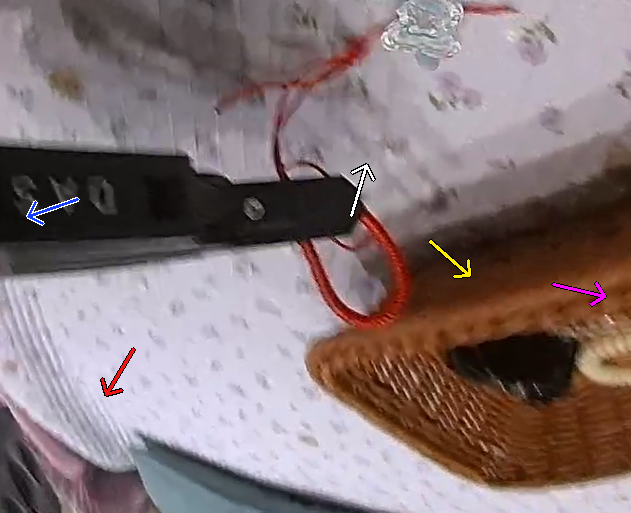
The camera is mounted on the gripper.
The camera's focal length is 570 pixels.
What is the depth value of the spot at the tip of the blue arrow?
Roughly 0.091 metres.

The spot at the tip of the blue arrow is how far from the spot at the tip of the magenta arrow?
0.156 metres

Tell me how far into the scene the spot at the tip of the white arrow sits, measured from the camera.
Roughly 0.226 metres.

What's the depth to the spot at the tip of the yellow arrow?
Approximately 0.227 metres.

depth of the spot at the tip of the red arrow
It's roughly 0.652 metres from the lens.

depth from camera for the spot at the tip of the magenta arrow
About 0.161 metres.

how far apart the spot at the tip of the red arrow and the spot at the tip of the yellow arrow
Somewhere around 0.555 metres.

